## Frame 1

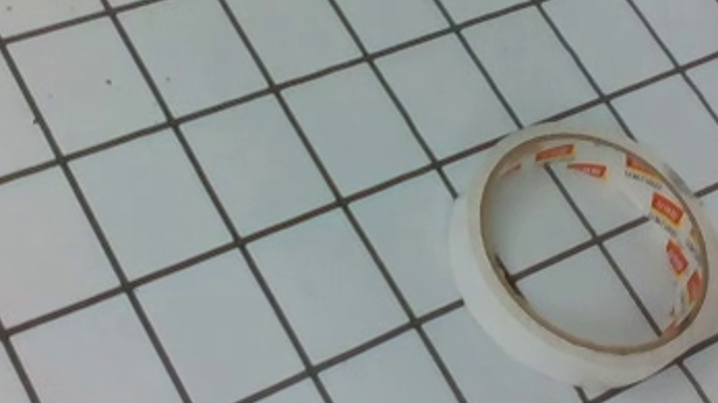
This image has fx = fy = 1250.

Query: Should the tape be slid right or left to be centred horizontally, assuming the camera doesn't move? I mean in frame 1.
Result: Left.
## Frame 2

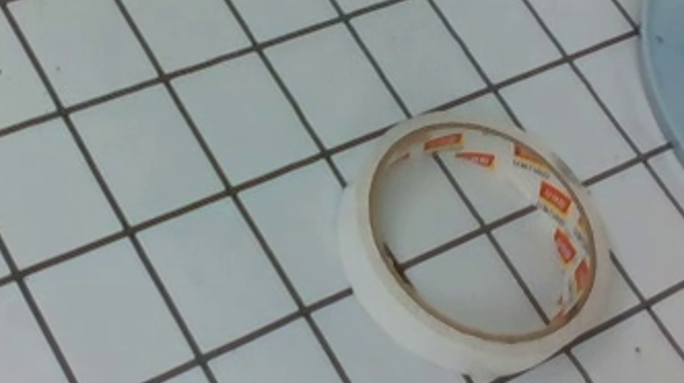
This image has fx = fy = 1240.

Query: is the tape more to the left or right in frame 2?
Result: Right.
